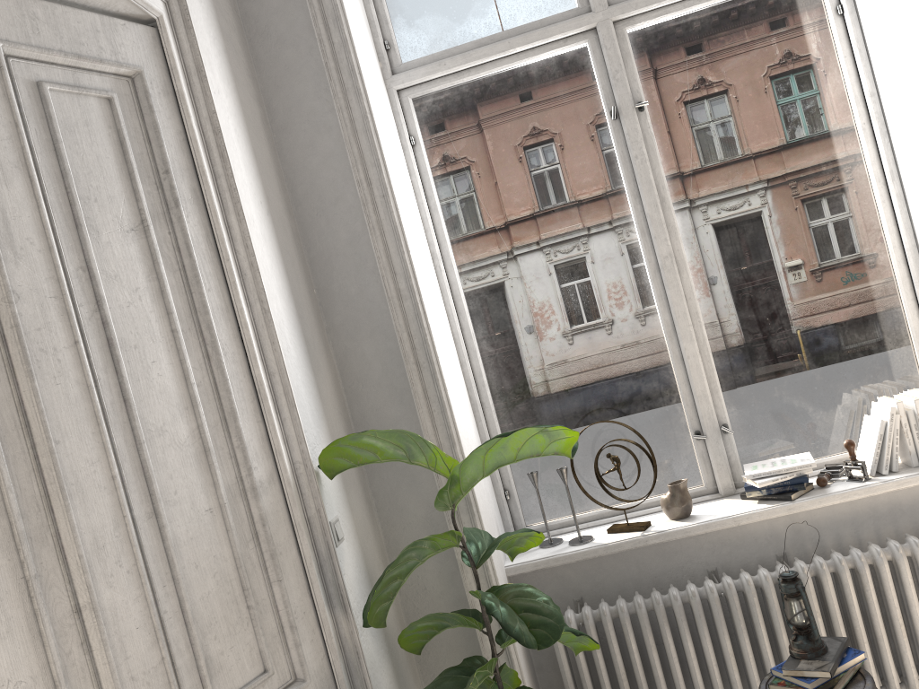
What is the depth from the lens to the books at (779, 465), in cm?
295.9
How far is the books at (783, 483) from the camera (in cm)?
295.4
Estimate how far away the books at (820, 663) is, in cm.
243.7
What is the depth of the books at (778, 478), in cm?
294.2
